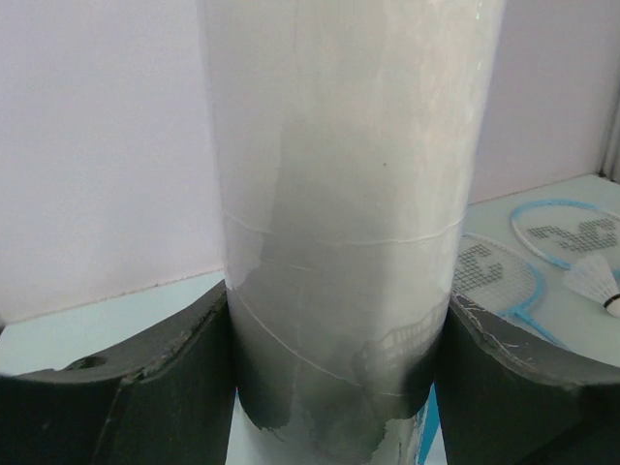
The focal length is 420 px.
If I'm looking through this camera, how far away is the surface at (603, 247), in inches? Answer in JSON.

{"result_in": 23.8}

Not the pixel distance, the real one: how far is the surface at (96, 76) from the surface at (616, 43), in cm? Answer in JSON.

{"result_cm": 90.0}

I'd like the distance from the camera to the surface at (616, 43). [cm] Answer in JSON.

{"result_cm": 74.7}

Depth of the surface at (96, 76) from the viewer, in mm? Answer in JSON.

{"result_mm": 562}

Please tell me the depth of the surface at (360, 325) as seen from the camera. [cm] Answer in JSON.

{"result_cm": 8.9}

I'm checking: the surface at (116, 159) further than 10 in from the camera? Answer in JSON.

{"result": true}

